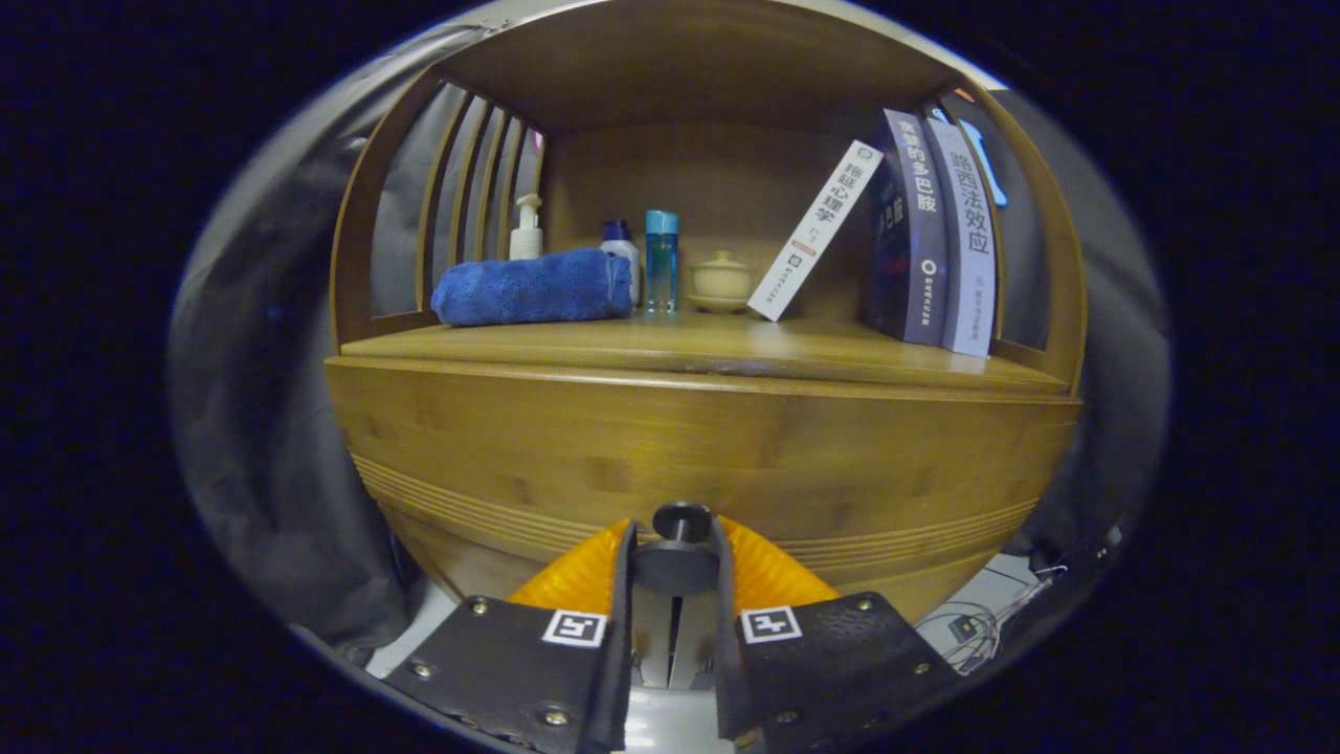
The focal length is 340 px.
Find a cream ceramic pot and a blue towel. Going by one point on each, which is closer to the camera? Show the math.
Cream ceramic pot: pixel (723, 279), depth ~ 36.3 cm
Blue towel: pixel (560, 286), depth ~ 24.7 cm
Depths: 24.7 < 36.3
Closer: blue towel
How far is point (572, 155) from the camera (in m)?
0.406
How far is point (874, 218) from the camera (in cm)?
30.1
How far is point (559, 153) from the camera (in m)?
0.404
